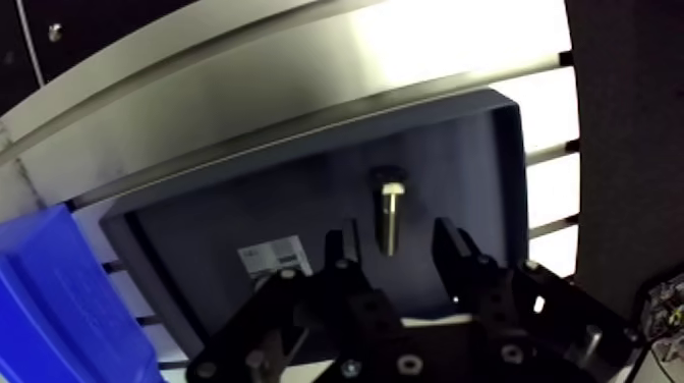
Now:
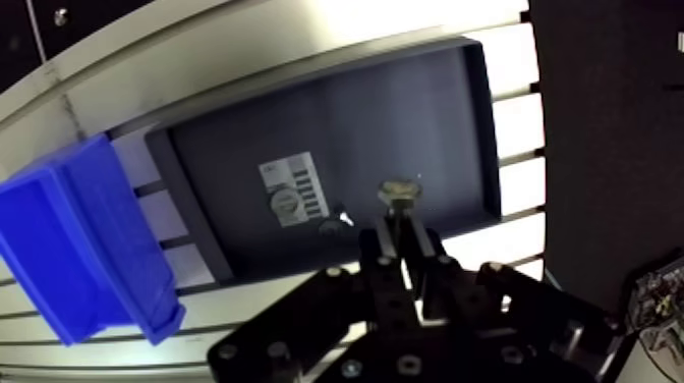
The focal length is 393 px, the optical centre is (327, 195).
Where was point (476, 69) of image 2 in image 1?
[510, 136]
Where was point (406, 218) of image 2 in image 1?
moved
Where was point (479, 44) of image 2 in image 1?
[516, 105]
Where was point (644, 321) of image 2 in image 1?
[657, 331]
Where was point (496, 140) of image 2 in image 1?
[529, 223]
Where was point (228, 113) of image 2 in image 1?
[197, 190]
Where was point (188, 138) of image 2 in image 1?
[154, 217]
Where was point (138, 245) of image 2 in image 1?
[112, 327]
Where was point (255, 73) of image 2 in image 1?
[228, 140]
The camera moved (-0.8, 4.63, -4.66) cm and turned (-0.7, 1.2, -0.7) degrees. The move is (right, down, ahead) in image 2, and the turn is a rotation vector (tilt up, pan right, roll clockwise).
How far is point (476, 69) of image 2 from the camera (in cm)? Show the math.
Same point in image 1: (510, 136)
Lens distortion: too large to triangulate
Estimated depth ≈ 21.1 cm
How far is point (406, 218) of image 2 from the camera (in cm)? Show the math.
Same point in image 1: it moved, so can't triangulate
Estimated depth ≈ 16.7 cm
